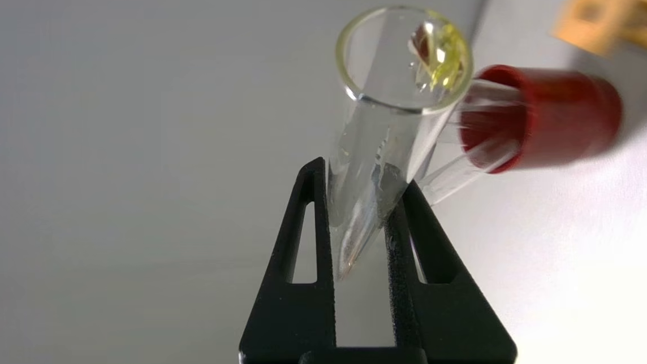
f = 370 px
In this photo, of the red cup @ (545, 125) and the point at (190, 237), the more distant one is the point at (190, 237).
In the depth comparison of the point at (444, 248) and the point at (217, 247), the closer one is the point at (444, 248).
Between the point at (212, 326) and the point at (144, 79), the one that comes first in depth is the point at (144, 79).
In the real scene, the point at (544, 265) and the red cup @ (545, 125) are separated by 16 centimetres, point to point.
Measured from the camera, the farther of the point at (609, 35) and the point at (544, 265) is the point at (544, 265).
